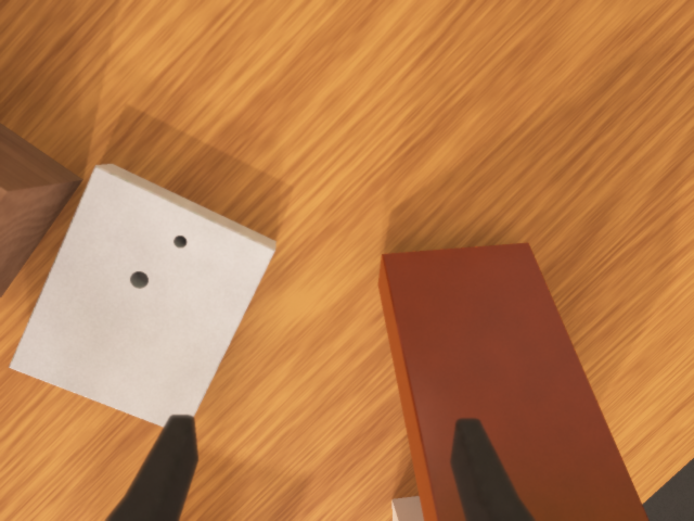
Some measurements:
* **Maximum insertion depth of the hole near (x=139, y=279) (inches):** 0.4
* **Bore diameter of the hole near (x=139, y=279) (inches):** 0.2
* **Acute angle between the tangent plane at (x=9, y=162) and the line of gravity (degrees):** 0
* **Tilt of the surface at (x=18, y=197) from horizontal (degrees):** 90
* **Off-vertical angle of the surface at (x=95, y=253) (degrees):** 90
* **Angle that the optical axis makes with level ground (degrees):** 77
